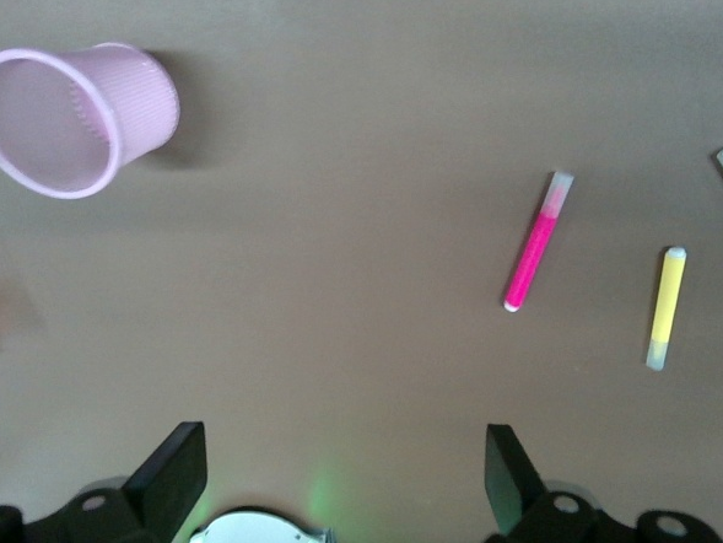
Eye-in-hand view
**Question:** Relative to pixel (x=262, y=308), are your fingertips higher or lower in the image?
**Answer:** lower

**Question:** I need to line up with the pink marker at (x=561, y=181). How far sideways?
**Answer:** 6.3 in right

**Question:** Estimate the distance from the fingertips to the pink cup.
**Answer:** 13.9 in

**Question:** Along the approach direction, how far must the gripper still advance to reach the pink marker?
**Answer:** 9.1 in

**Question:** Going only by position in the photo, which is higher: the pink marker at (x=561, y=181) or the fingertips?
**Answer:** the pink marker at (x=561, y=181)

